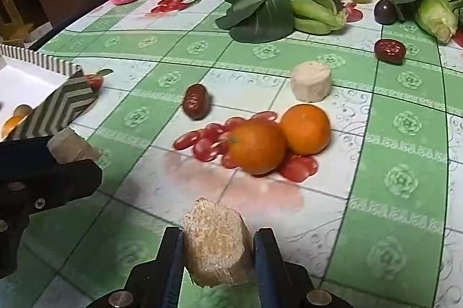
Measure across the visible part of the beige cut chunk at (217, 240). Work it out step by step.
Physical size ≈ 3.0 cm
Edge pixels: (216, 203), (220, 284)
Size in pixels = √((220 − 216)² + (284 − 203)²) = 81 px
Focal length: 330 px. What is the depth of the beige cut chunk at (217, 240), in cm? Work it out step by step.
Depth = focal length × physical size ÷ size in pixels = 330 × 3.0 ÷ 81 = 12.2 cm
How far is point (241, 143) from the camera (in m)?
0.169
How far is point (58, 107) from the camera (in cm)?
24.5
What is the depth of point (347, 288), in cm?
13.3
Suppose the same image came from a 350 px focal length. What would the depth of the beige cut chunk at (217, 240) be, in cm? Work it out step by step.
Depth = focal length × physical size ÷ size in pixels = 350 × 3.0 ÷ 81 = 13.0 cm
